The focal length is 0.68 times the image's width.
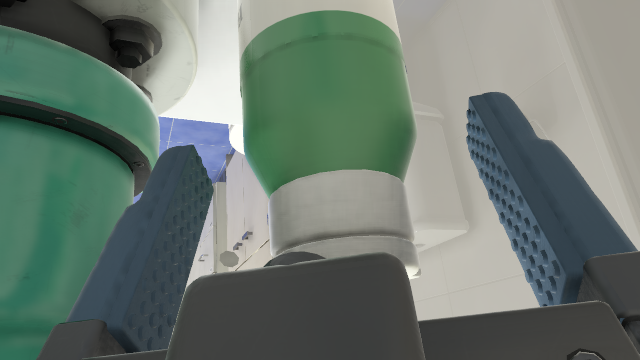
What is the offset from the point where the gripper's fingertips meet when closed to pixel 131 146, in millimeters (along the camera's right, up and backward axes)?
(-73, 3, -36)

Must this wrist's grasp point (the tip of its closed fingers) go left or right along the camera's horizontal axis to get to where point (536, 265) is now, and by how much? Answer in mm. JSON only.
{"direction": "right", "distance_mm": 38}

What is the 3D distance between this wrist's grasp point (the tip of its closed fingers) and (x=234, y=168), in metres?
2.011

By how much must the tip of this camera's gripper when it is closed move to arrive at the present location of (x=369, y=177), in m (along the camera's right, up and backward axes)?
(0.008, -0.009, 0.023)

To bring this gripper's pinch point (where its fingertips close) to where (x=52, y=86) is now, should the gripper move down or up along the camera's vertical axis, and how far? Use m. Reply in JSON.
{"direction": "up", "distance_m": 0.019}

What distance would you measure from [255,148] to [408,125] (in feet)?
0.132

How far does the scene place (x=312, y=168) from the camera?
10.6 centimetres

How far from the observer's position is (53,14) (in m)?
0.160

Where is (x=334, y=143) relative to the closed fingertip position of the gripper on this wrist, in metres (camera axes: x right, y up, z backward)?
(0.000, -0.001, 0.023)

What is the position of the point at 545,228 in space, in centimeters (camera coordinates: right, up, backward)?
(4.0, -0.9, -7.8)

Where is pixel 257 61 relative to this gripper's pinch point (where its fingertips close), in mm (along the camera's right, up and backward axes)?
(-20, 22, 9)

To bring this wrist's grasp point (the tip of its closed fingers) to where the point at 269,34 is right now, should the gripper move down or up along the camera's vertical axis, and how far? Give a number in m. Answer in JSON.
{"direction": "up", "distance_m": 0.029}

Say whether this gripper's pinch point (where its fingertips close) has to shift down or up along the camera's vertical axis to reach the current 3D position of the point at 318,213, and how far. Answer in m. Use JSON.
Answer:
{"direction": "down", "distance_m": 0.018}

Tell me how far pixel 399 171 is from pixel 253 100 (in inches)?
1.67

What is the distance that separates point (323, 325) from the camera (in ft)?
0.137

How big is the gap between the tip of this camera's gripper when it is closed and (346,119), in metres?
0.024

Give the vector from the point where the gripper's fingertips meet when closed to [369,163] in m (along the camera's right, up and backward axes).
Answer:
(0.009, -0.006, 0.021)

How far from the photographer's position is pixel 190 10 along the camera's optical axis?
7.64 inches

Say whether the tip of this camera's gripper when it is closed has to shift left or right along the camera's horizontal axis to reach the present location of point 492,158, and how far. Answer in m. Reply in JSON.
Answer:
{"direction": "right", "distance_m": 0.036}

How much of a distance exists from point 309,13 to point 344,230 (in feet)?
0.187
